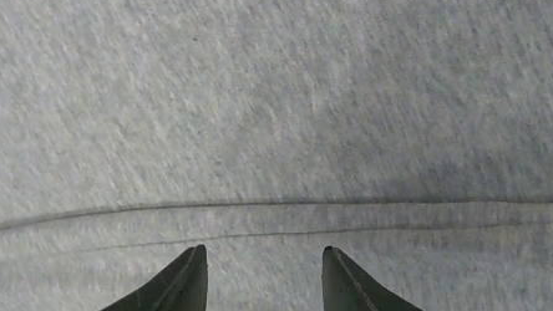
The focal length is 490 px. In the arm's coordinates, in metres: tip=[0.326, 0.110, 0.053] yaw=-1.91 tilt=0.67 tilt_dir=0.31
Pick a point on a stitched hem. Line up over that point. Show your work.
Stitched hem: pixel (258, 212)
Going straight down, the gripper lands at: (311, 213)
Offset right in the image ≈ -0.022 m
Offset up in the image ≈ -0.003 m
Image right, in the arm's axes = (cos(yaw), sin(yaw)) = (cos(-1.91), sin(-1.91)) = (-0.333, -0.943)
Image up, in the arm's axes = (-sin(yaw), cos(yaw)) = (0.943, -0.333)
Move = offset right * image right + offset up * image up = -0.022 * (-0.333, -0.943) + (-0.003) * (0.943, -0.333) = (0.004, 0.022) m
Goal = tip + move = (0.326, 0.110) + (0.004, 0.022) = (0.330, 0.132) m
Length of the move = sqrt(0.004^2 + 0.022^2) = 0.022 m
Lined up before the move (within 0.02 m)? 0.022 >= 0.02, so no
